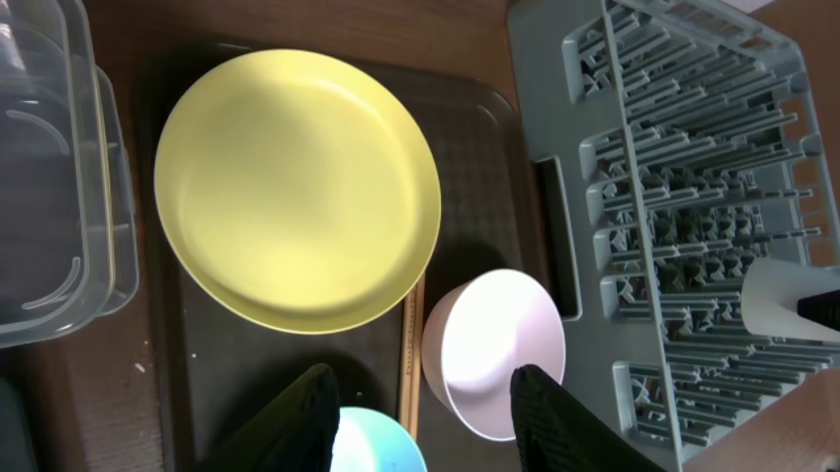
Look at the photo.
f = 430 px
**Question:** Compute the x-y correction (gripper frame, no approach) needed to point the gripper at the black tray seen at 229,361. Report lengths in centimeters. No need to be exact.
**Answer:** Left 11 centimeters, down 10 centimeters.

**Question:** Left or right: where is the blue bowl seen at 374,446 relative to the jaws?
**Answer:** Left.

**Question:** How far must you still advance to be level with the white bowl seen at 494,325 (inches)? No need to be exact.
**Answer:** 8 inches.

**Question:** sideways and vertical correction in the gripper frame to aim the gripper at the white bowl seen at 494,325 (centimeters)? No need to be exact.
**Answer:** Right 6 centimeters, down 15 centimeters.

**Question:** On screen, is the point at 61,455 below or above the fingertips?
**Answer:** Below.

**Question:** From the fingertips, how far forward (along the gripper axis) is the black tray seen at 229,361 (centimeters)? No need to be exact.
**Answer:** 12 centimeters.

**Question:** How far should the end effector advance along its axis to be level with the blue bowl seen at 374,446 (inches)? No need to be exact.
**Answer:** 5 inches.

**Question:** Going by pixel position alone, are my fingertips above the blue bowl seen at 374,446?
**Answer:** Yes.

